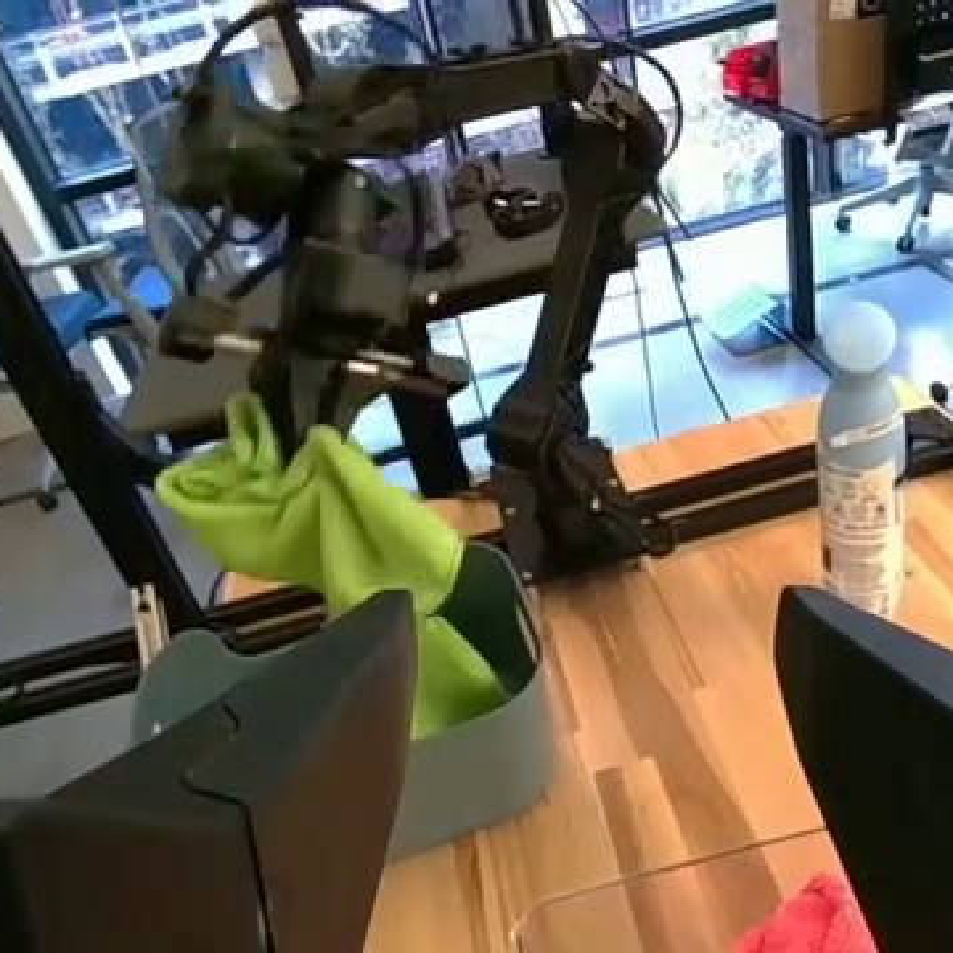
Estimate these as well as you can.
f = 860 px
### Determine whether the green towel at x=303, y=525 is positioned to the right of the gripper in the frame. Format: JSON
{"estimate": false}

### How far forward must the end effector still travel before its fingertips draw even with the green towel at x=303, y=525? I need it in centimeters. Format: JSON
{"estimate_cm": 33.7}

